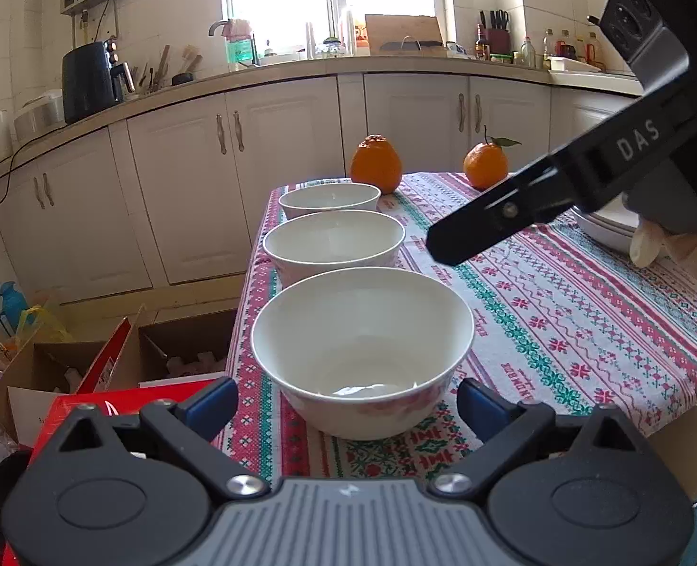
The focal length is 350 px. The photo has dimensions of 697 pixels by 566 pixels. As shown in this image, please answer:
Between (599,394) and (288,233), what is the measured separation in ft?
0.87

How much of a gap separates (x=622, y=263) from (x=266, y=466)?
405mm

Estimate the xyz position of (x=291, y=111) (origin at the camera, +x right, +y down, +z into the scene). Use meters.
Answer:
(-0.186, -0.561, 1.054)

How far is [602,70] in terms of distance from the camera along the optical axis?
1125mm

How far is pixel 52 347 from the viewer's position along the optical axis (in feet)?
2.04

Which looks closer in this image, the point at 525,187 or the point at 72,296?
the point at 525,187

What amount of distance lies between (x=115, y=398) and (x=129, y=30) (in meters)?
1.71

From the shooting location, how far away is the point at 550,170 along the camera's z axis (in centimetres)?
8.8

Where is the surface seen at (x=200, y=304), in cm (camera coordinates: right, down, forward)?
(-59.2, 8.2, 133.6)

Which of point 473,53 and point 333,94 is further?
point 473,53

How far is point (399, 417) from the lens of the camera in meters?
0.13

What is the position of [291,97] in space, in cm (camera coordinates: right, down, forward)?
(-18.4, -60.3, 103.1)

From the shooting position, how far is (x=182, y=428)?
7.8cm

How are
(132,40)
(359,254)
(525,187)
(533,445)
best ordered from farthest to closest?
(132,40) → (359,254) → (525,187) → (533,445)

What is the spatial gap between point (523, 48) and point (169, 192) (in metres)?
1.58

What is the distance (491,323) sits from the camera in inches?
9.75

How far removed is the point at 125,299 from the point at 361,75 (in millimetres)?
1254

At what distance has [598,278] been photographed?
0.944ft

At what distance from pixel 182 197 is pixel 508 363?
121.4cm

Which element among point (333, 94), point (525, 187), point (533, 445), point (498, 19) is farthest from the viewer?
point (498, 19)

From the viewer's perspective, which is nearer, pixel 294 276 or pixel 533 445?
pixel 533 445

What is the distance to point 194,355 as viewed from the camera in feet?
2.44

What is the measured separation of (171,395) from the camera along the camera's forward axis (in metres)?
0.38
